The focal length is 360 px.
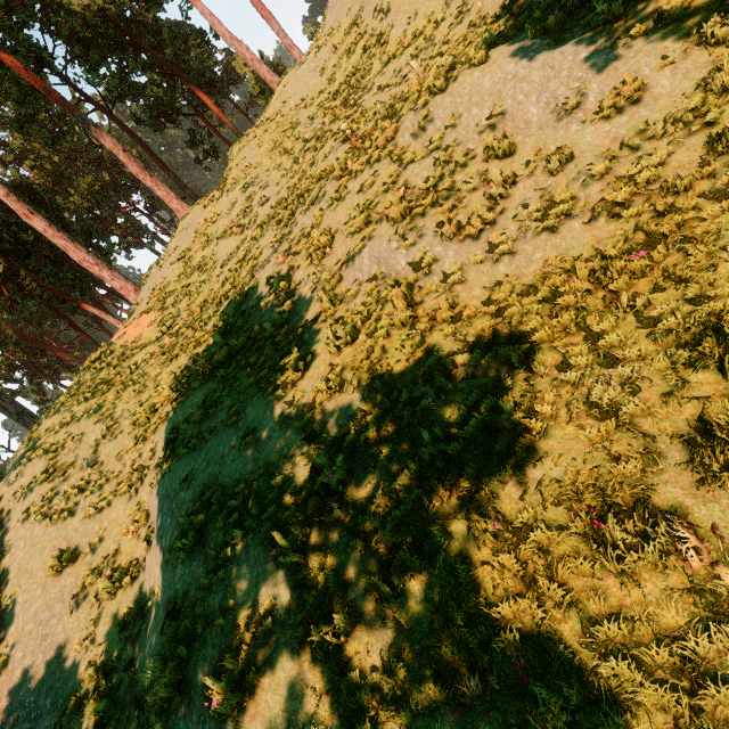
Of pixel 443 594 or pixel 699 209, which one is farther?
pixel 699 209

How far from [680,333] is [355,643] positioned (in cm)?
530

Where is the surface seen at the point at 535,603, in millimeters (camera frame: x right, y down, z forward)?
(1670, 2325, 3551)

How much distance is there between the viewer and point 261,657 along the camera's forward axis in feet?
16.2

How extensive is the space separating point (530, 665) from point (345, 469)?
3129mm

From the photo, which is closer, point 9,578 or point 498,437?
point 498,437

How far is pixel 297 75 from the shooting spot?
19922 millimetres

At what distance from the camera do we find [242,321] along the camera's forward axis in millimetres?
11344

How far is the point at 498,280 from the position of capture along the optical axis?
21.0ft

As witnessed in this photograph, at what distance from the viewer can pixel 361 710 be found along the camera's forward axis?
392cm

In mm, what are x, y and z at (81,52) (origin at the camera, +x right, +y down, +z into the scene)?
(-23066, -25387, 29703)

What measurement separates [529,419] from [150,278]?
2148 cm

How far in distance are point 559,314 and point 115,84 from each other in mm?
36911

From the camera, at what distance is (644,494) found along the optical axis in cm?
347

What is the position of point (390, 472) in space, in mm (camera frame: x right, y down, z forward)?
(378, 1590, 5383)

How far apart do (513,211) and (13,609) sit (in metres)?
15.6

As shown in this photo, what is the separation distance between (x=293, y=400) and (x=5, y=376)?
179 feet

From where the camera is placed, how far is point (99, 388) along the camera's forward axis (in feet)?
47.1

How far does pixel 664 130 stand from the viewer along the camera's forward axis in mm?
5836

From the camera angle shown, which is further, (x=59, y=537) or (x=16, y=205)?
(x=16, y=205)

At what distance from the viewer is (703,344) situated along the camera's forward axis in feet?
13.1

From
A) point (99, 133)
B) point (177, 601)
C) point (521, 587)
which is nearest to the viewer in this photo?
point (521, 587)

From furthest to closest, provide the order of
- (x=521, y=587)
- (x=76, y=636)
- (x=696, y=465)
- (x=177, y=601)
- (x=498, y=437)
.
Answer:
(x=76, y=636), (x=177, y=601), (x=498, y=437), (x=521, y=587), (x=696, y=465)
